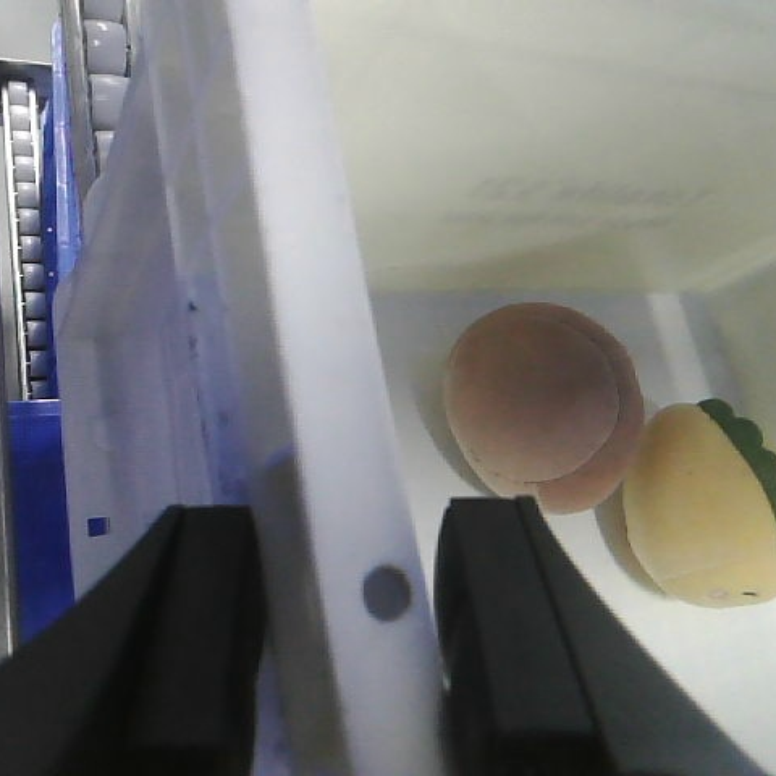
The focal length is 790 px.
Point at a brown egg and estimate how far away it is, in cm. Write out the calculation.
Position in the image: (542, 396)
Edges: (446, 373), (638, 435)
Apparent size = √((638 − 446)² + (435 − 373)²) = 202 px
Actual size ≈ 9.1 cm
Depth = focal length × actual size / apparent size = 790 × 9.1 / 202 = 35.6 cm
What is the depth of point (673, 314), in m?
0.421
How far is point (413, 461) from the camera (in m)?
0.368
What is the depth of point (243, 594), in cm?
9.4
